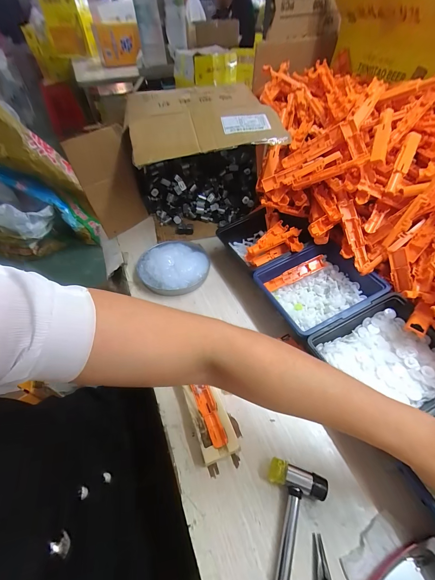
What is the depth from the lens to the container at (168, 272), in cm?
52.6
